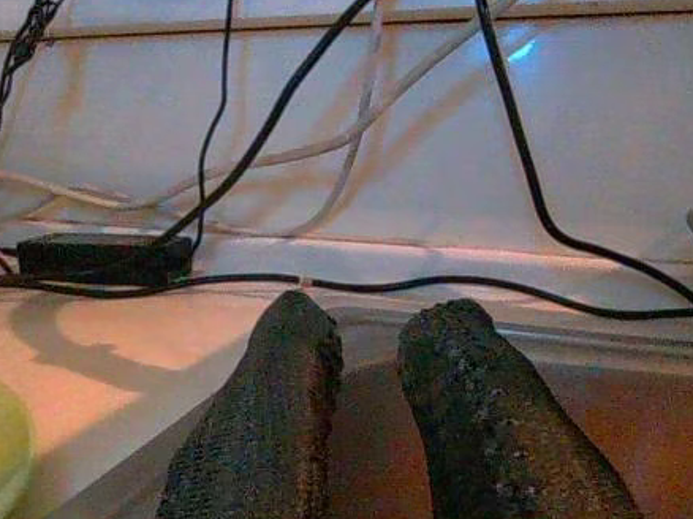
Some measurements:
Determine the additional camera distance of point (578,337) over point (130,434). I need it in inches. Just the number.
5.1
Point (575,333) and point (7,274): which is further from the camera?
point (7,274)
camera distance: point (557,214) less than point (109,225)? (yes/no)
yes
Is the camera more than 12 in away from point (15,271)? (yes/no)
yes
